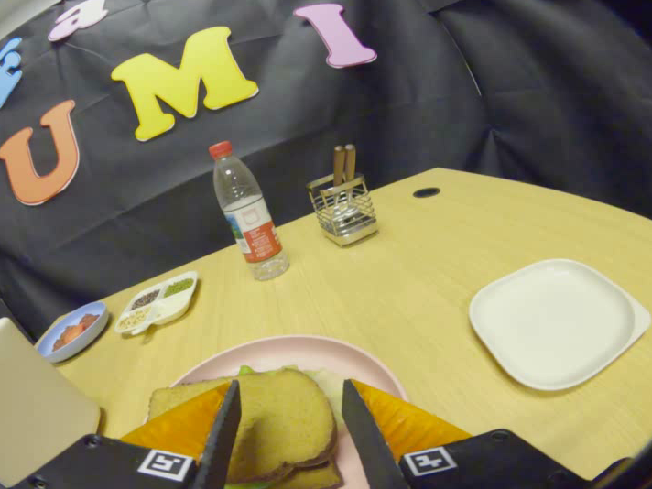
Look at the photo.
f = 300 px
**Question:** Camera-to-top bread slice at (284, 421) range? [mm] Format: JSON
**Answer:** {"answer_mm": 138}

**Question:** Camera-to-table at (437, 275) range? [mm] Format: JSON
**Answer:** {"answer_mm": 312}

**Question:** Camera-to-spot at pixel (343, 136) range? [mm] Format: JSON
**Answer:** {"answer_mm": 786}

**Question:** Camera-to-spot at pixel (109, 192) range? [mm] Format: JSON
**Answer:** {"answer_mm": 620}

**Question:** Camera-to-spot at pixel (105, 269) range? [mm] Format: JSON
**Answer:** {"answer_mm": 660}

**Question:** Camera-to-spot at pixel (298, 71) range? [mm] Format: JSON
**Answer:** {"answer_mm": 690}

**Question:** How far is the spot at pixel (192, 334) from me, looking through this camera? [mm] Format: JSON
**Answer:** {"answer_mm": 340}

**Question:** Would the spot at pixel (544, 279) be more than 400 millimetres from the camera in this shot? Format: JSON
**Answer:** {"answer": false}

